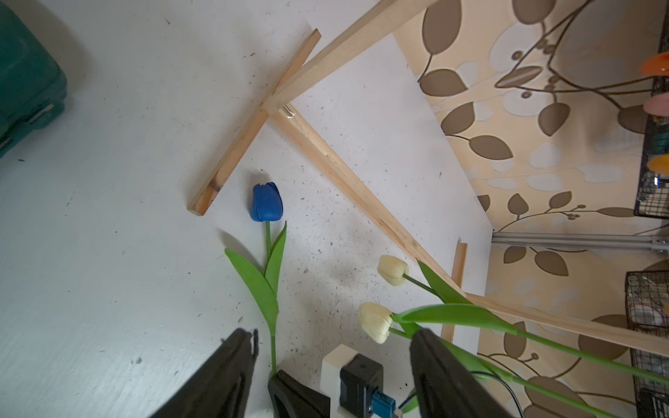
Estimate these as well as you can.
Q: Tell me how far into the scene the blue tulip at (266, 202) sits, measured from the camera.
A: Maybe 257 mm.
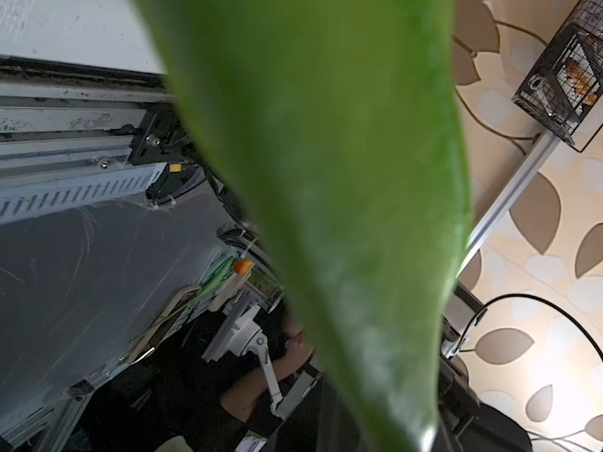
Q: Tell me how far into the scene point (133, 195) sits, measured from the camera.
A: Maybe 551 mm.
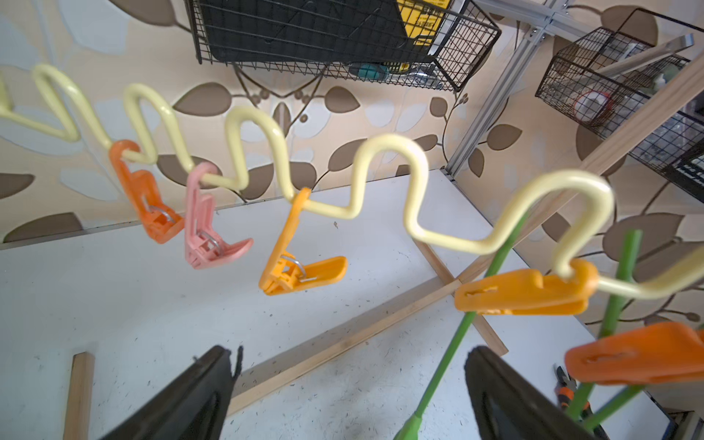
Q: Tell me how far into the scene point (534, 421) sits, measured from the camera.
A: Maybe 62 mm.
